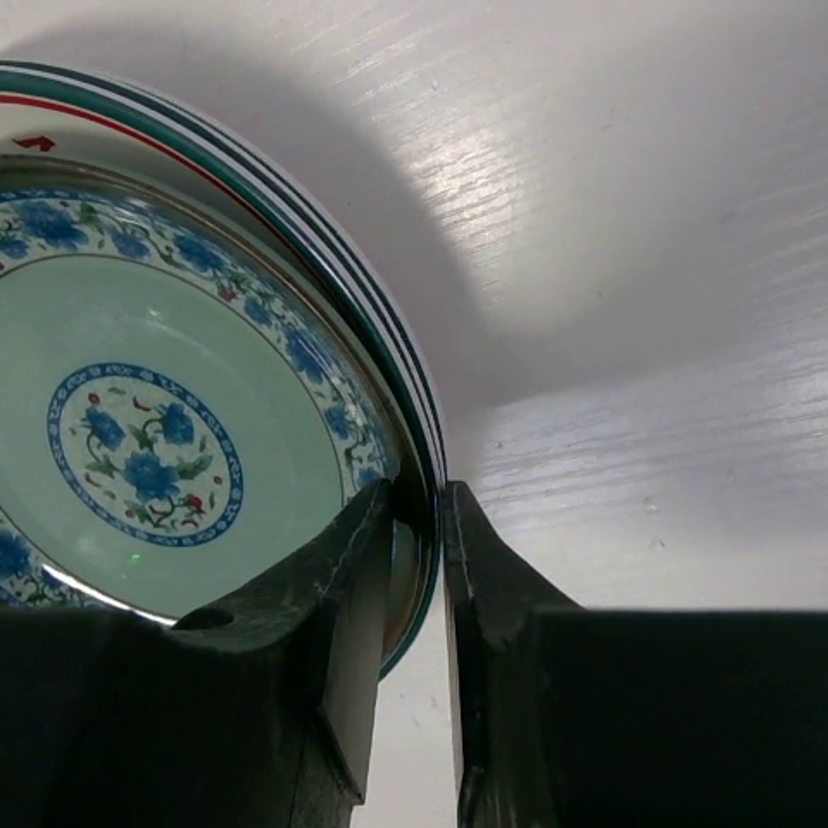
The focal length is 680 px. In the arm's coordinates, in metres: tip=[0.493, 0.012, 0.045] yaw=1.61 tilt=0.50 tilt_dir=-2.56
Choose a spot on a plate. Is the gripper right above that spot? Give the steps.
Plate: pixel (88, 345)
Going straight down, the gripper lands at: (416, 496)
Offset right in the image: about -0.082 m
Offset up in the image: about 0.026 m
Image right, in the arm's axes = (cos(yaw), sin(yaw)) = (cos(1.61), sin(1.61)) = (-0.039, 0.999)
Image up, in the arm's axes = (-sin(yaw), cos(yaw)) = (-0.999, -0.039)
Move = offset right * image right + offset up * image up = -0.082 * (-0.039, 0.999) + 0.026 * (-0.999, -0.039) = (-0.023, -0.083) m
Target = tip + move = (0.493, 0.012) + (-0.023, -0.083) = (0.470, -0.071) m
Length of the move = sqrt((-0.023)^2 + (-0.083)^2) = 0.086 m
Lined up (within 0.02 m)? 0.086 >= 0.02, so no
